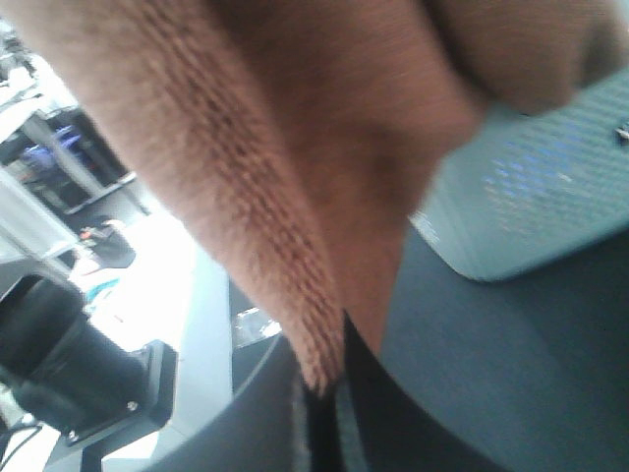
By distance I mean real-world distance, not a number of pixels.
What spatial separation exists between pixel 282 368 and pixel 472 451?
36mm

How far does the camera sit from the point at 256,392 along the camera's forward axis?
0.080 m

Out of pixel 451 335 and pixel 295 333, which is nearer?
pixel 295 333

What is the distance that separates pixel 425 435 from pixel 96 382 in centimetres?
47.7

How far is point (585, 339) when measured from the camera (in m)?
0.336

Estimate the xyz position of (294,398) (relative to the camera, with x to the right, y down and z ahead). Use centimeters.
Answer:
(-0.3, 2.9, 7.9)

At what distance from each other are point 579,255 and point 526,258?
0.038 meters

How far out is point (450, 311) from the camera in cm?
40.2

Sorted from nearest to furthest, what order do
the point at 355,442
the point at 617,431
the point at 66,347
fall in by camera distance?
the point at 355,442
the point at 617,431
the point at 66,347

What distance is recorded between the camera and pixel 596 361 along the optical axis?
12.72 inches

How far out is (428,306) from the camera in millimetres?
415

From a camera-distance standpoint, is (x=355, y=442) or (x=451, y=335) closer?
(x=355, y=442)

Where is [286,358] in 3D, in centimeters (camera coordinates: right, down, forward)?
(-0.5, 2.6, 9.2)

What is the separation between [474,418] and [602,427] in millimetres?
75

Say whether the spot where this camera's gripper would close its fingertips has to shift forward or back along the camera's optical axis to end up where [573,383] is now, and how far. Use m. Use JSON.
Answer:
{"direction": "forward", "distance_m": 0.200}

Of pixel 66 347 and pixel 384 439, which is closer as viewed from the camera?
pixel 384 439

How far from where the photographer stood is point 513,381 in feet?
1.107

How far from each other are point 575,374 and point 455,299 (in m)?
0.106

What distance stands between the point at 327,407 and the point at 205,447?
30 millimetres

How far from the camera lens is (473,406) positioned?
33.8 centimetres

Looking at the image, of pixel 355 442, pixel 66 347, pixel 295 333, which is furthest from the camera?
pixel 66 347

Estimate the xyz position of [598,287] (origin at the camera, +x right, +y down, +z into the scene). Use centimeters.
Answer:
(20.4, 4.9, 35.8)

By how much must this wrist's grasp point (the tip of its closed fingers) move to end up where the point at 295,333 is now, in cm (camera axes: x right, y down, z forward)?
(-0.4, -1.0, -2.8)

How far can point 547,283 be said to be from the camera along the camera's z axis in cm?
38.0

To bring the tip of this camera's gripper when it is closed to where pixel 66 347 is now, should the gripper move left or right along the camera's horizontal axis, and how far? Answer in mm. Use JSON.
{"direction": "left", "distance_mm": 226}

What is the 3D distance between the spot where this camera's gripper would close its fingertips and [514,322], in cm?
29.2

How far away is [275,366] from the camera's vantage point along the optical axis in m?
0.089
